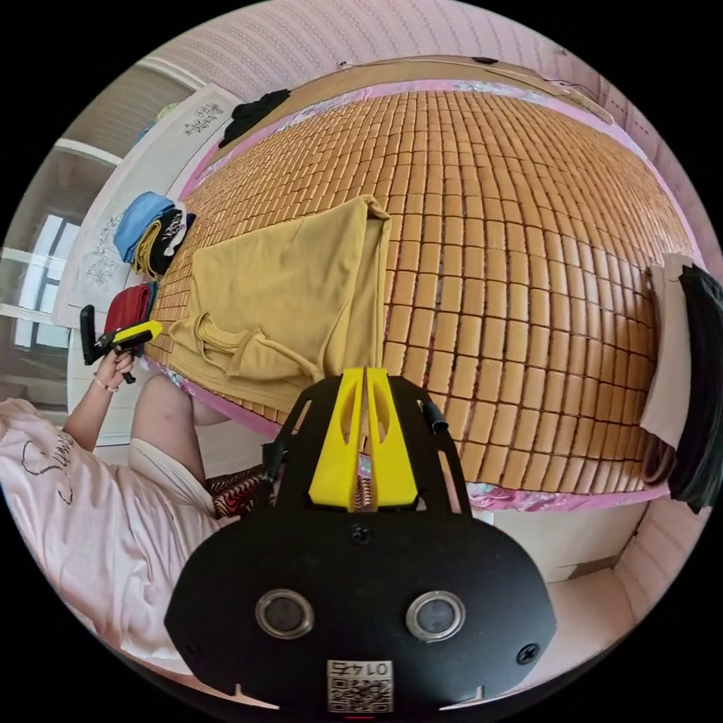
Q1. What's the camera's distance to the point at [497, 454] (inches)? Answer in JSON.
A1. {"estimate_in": 6.9}

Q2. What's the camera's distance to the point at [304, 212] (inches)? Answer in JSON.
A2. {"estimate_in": 11.7}

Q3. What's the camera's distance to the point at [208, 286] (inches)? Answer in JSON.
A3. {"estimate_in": 14.2}

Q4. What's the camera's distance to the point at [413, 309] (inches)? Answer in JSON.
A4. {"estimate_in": 8.6}

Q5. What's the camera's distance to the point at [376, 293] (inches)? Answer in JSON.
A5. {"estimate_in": 8.7}

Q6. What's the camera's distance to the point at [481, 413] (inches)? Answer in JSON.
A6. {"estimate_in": 7.3}

